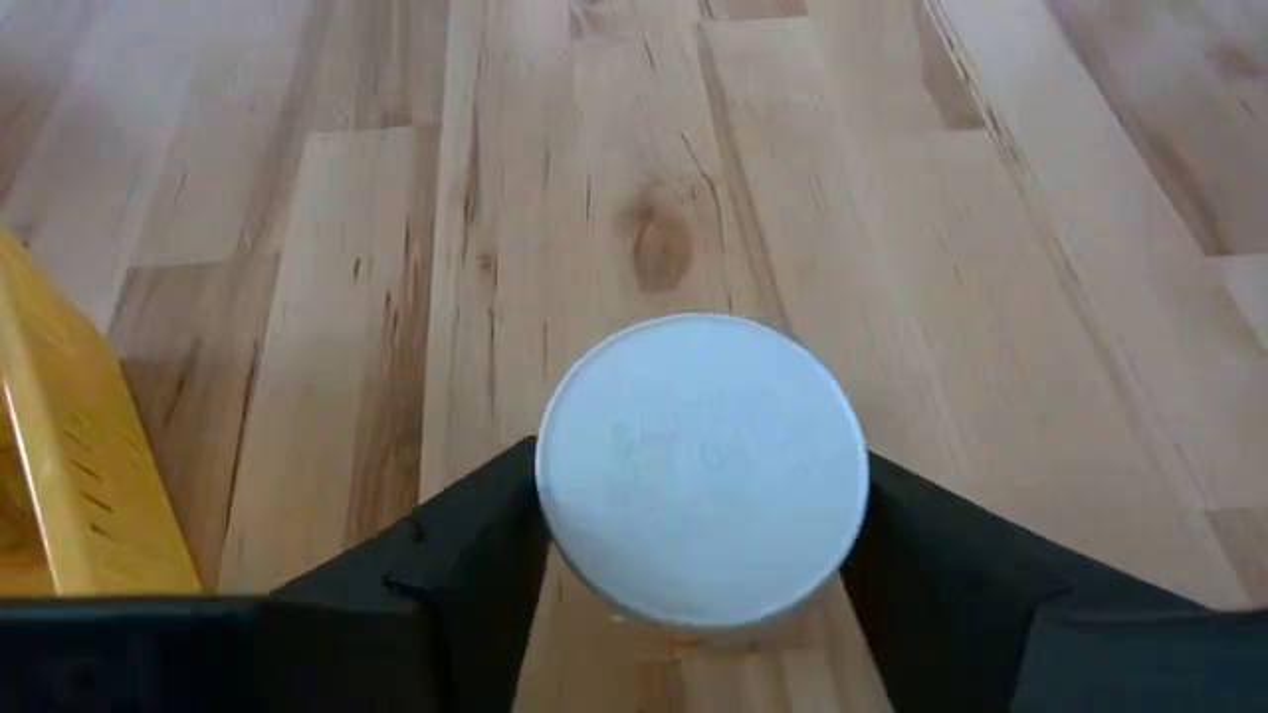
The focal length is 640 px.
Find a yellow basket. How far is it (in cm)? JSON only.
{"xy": [90, 533], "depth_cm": 9.3}
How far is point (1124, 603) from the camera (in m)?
0.06
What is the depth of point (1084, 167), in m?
0.19
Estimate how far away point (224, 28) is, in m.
0.23
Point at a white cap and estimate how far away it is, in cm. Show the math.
Location: (702, 448)
Edges: (537, 472), (866, 472)
Apparent size = 866 - 537 = 329 px
Real size ≈ 4.3 cm
Depth = focal length · real size / apparent size = 640 · 4.3 / 329 = 8.4 cm
